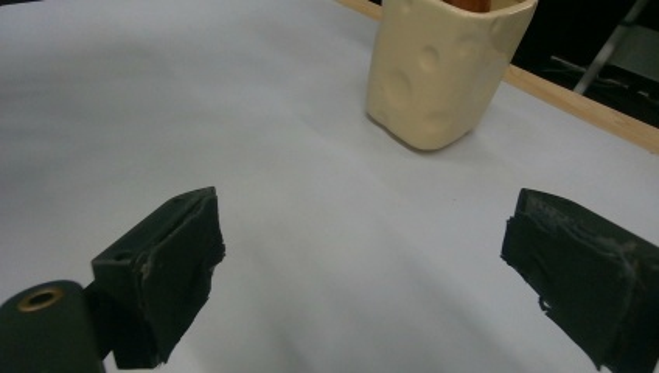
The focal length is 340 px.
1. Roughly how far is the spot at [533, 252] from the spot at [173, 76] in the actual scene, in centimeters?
33.6
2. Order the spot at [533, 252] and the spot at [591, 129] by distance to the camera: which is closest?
spot at [533, 252]
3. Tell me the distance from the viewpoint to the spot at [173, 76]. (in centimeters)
32.3
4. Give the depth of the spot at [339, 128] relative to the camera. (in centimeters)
29.0
